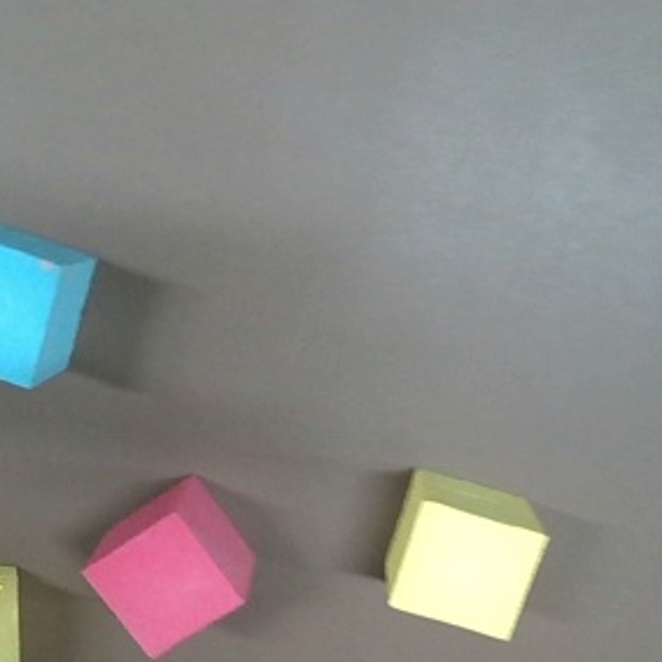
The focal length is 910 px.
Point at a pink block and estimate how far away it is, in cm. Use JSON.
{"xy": [171, 569], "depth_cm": 44.7}
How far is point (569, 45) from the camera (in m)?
0.432
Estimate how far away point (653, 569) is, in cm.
50.4
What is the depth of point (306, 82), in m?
0.440
